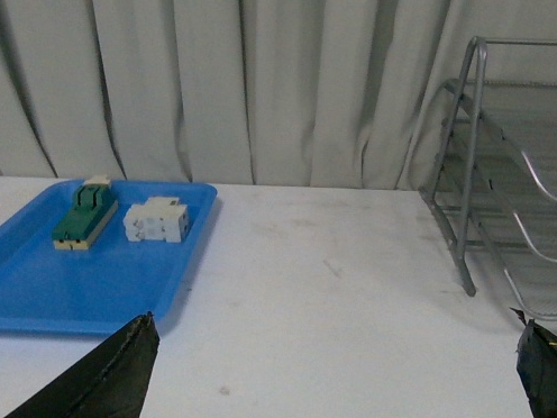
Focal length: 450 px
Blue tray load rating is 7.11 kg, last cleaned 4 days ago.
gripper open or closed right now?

The gripper is open, with its fingers wide apart.

In this picture, how far from the camera is the blue tray @ (33, 284)?

0.536 meters

Which of these is closer to the viewer: point (107, 379) or the green block @ (85, 219)?

point (107, 379)

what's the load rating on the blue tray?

7.11 kg

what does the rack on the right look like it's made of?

It looks like grey metal tubing and wire.

Tell me how much more distant point (404, 16) is than point (480, 300).

0.088 meters

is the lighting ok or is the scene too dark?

Fine, evenly lit

